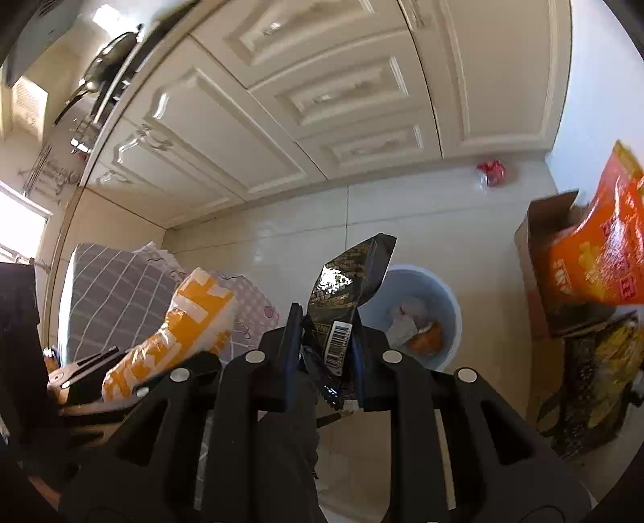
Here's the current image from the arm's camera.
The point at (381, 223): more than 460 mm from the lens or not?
yes

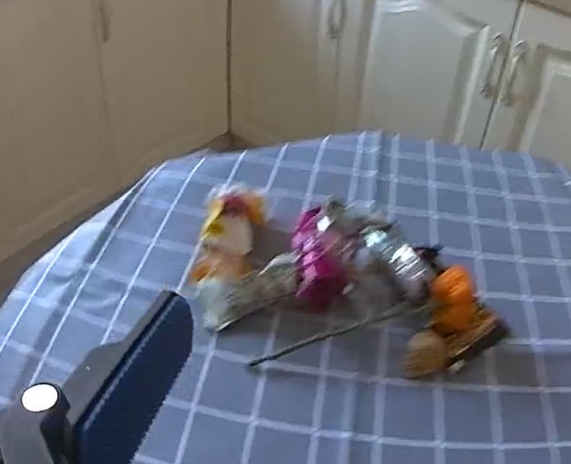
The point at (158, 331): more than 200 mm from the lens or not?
no

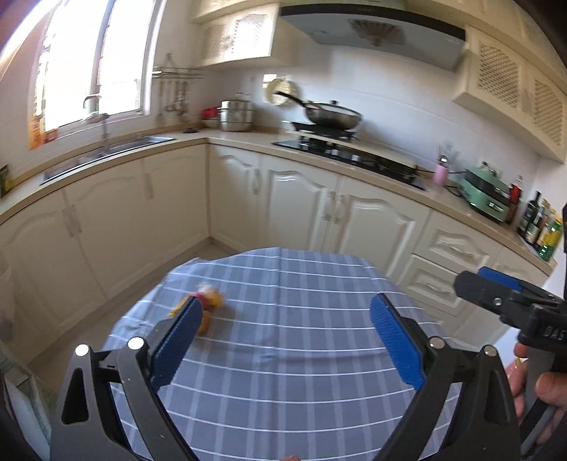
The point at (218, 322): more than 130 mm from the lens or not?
yes

